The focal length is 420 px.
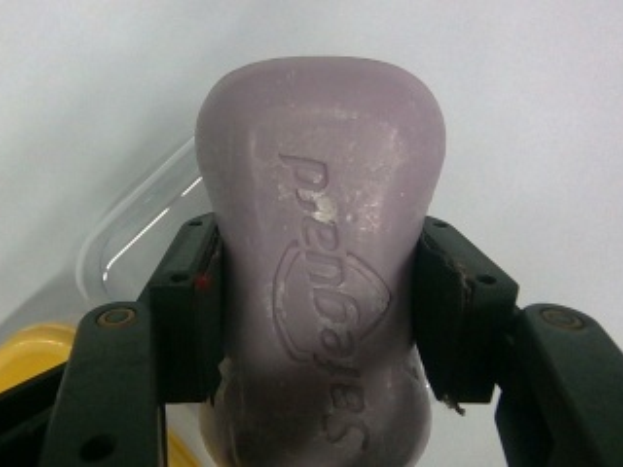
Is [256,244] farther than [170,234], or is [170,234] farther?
[170,234]

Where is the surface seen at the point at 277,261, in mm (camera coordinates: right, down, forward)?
(-6, 4, 67)

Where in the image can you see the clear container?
(139, 218)

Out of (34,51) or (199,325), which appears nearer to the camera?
(199,325)

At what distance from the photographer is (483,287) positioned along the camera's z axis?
6.9 centimetres

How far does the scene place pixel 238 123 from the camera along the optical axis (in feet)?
0.22

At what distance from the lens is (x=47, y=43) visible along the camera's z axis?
163 mm

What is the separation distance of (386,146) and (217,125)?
27mm

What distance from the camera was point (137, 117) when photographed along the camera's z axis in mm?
166

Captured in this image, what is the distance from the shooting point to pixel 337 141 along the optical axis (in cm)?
6.6

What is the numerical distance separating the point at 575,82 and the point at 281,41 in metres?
0.12

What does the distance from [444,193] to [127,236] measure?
0.13 metres

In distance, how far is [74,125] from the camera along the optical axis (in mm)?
164

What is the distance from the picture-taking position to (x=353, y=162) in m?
0.07

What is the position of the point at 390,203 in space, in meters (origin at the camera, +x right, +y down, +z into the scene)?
(0.012, -0.005, 0.069)

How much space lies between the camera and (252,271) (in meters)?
0.07

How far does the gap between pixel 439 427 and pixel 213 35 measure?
18.4cm
